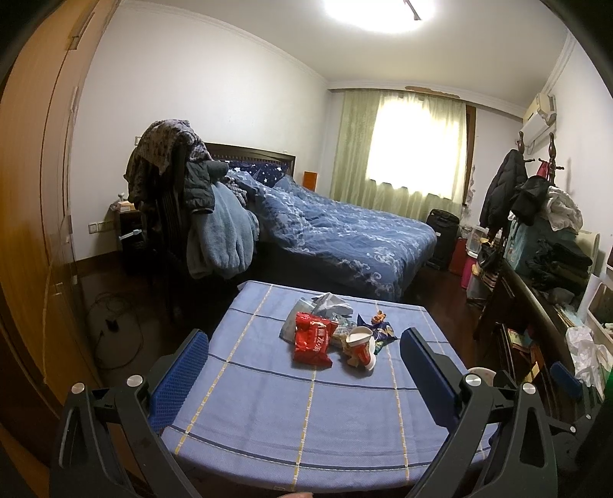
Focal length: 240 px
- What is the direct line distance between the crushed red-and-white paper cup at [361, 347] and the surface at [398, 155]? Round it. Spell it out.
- three hundred thirty-nine centimetres
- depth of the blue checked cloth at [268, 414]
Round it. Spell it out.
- thirty centimetres
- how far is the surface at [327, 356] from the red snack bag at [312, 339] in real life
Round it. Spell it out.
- five centimetres
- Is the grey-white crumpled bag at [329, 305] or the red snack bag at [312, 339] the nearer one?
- the red snack bag
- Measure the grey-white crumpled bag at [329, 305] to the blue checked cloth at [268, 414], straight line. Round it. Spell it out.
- thirty-three centimetres
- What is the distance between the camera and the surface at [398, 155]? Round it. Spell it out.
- three hundred one centimetres
